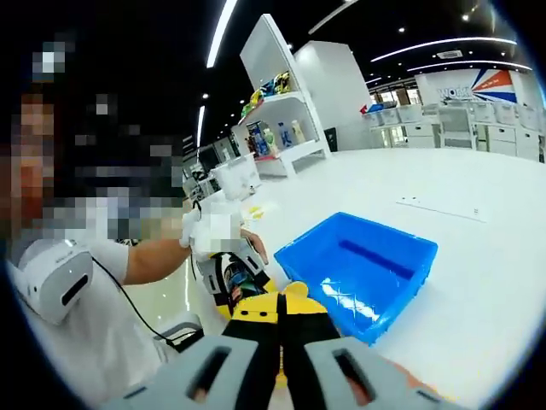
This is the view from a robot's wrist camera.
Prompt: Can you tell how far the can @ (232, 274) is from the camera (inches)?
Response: 12.5 in.

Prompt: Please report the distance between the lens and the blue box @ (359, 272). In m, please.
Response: 0.288 m.

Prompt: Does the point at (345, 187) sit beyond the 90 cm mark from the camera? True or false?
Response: False.

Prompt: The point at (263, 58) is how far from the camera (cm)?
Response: 114.9 cm.

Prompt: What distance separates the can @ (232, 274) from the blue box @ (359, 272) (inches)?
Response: 9.3 in.

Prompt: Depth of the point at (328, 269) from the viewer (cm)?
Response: 32.9 cm.

